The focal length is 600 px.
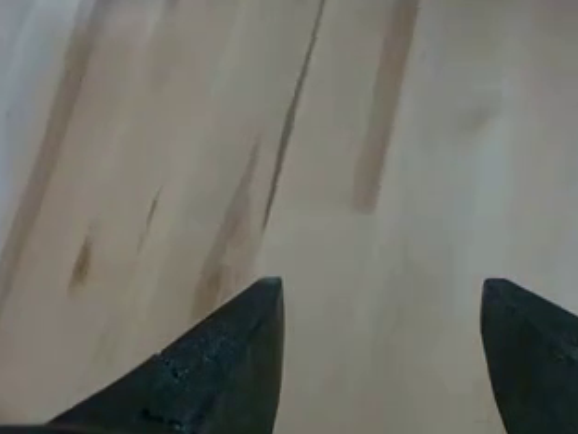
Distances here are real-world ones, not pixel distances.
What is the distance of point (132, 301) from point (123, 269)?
1.5 cm

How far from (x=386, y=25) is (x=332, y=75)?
0.104 ft

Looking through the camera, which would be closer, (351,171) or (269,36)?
(351,171)

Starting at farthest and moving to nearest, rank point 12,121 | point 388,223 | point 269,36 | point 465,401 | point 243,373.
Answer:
point 12,121 > point 269,36 > point 388,223 > point 465,401 > point 243,373

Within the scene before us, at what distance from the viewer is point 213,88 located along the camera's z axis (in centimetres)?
27.8

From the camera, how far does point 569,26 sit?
225mm

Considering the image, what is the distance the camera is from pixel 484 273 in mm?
212

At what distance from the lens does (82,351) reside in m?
0.266

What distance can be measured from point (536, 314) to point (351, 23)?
7.91 inches

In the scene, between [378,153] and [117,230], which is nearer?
[378,153]

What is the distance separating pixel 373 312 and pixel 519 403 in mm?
135

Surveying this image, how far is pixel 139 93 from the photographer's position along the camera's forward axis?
0.963 feet

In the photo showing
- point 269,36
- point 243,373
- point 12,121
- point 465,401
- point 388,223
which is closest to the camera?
point 243,373

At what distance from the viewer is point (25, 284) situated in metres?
0.287

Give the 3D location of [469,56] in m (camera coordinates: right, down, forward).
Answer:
(0.073, -0.065, 0.236)

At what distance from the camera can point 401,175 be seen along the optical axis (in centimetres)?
23.3

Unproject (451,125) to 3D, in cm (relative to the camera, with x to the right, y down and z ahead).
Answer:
(6.4, -3.6, 23.1)

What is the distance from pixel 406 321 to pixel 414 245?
0.093ft

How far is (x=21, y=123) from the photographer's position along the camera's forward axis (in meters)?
0.317

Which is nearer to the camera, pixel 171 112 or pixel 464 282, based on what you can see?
pixel 464 282

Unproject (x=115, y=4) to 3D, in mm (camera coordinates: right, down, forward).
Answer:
(-90, -111, 317)

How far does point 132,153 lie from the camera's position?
0.285m

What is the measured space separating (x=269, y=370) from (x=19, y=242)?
9.39 inches
